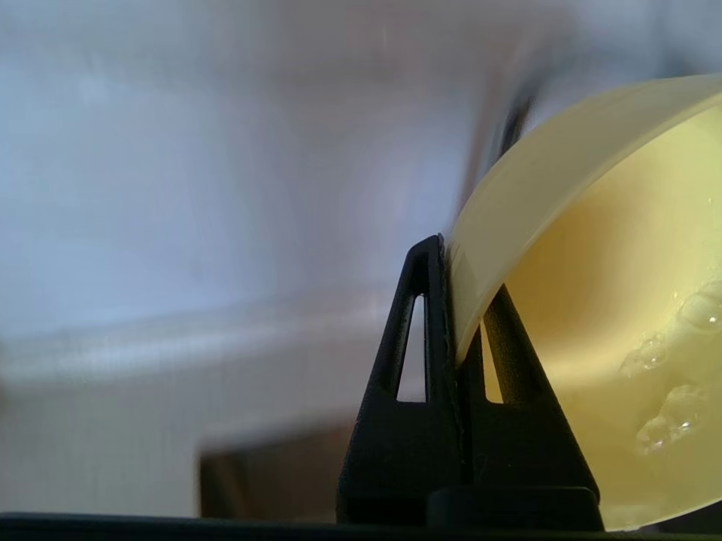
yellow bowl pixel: column 665, row 300
